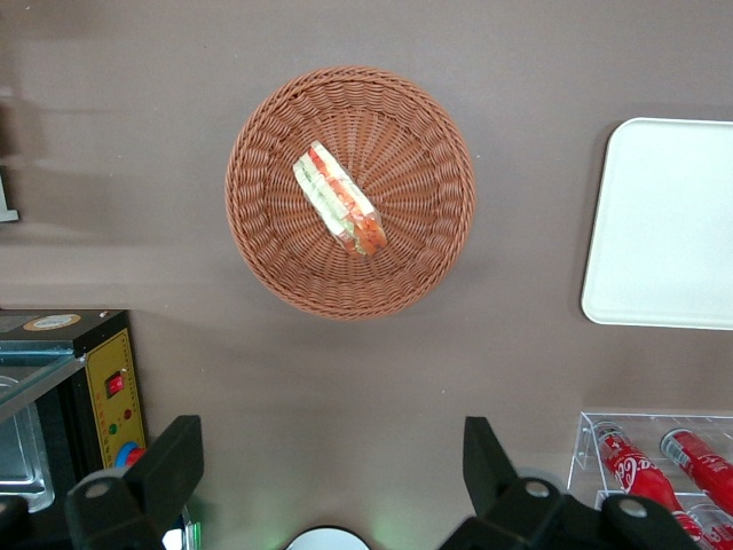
The three-part move needed to put the fingertips on the basket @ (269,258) is 4.4 in left, 0.6 in up and 15.9 in forward.
Distance from the claw tips to the sandwich is estimated at 13.2 in.
